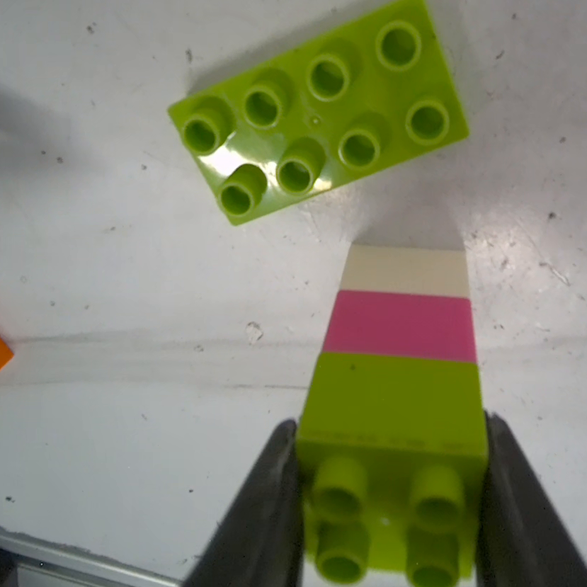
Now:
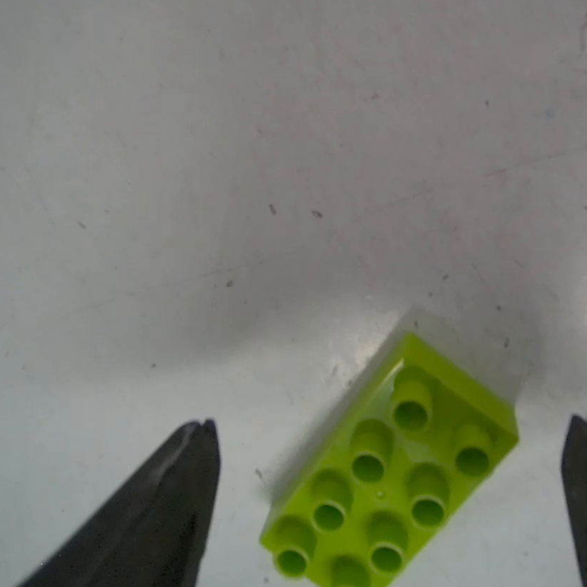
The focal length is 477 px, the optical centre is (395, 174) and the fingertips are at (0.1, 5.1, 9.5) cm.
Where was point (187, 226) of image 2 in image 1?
out of view
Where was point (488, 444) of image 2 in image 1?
[448, 118]
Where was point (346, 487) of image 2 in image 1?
[291, 91]
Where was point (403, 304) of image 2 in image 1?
out of view
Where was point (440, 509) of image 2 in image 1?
[372, 156]
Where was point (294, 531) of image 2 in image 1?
[212, 112]
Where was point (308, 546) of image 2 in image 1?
[223, 127]
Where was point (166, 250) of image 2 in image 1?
out of view
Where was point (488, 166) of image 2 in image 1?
out of view
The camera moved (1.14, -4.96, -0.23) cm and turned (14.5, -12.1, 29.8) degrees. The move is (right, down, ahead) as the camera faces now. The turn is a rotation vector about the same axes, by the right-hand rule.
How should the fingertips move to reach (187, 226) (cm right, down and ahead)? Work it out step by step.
Same point in image 1: out of view, so can't triangulate
Depth: about 11.3 cm
Right of the camera = (x - centre x) * depth / focal length = (187 - 395) * 11.3 / 477 = -4.9 cm
Down from the camera = (y - centre y) * depth / focal length = (226 - 174) * 11.3 / 477 = 1.2 cm
Offset = (right, down, depth) - fingertips = (-4.9, 1.2, 11.3) - (0.1, 5.1, 9.5) = (-5.0, -3.9, 1.8) cm
Between the fingers? no
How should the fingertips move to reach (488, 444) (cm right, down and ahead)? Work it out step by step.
Same point in image 1: (448, 118)
Lens distortion: small
With the camera's turn undone = (448, 118) rotated by (-14.5, 12.1, -29.8) degrees = (544, 188)
Parallax in y = 188 - 444 = -256 px
Pixels from centre = 188 - 174 = 14 px
Depth = (focal length * move down - pixels from centre * move ahead) / parallax = (477 * (-4.96) - 14 * (-0.23)) / (-256) = (-2365.92 - (-3.22)) / (-256) = -2362.7 / (-256) = 9.2 cm
Right of the camera: about 1.8 cm
Down from the camera: about 4.9 cm
Offset = (right, down, depth) - fingertips = (1.8, 4.9, 9.2) - (0.1, 5.1, 9.5) = (1.7, -0.2, -0.3) cm
Between the fingers? yes
